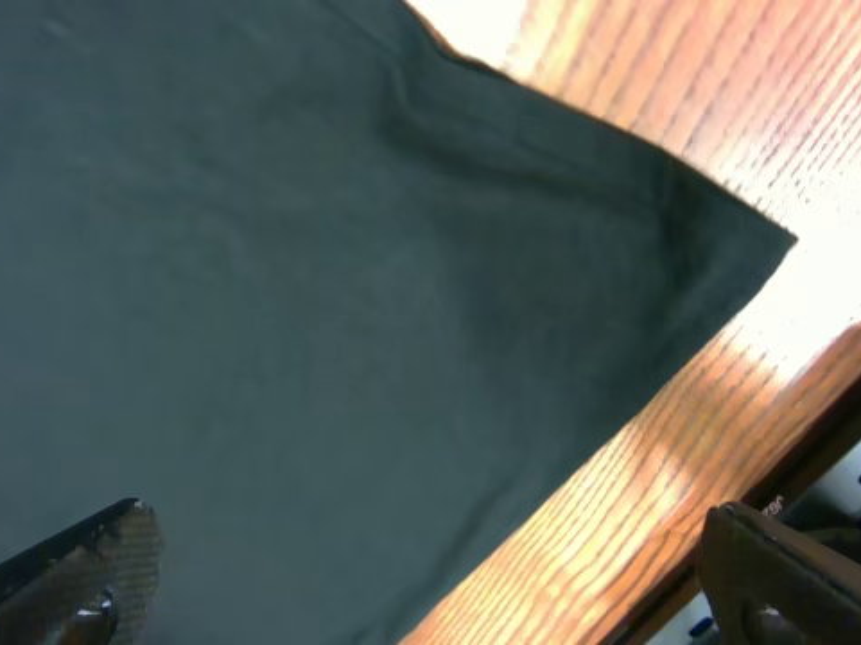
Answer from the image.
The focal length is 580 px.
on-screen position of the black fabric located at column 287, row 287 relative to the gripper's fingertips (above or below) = above
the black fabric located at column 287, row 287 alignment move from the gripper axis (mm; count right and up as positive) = [-65, -24]
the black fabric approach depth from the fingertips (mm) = 172
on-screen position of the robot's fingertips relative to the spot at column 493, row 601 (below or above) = above
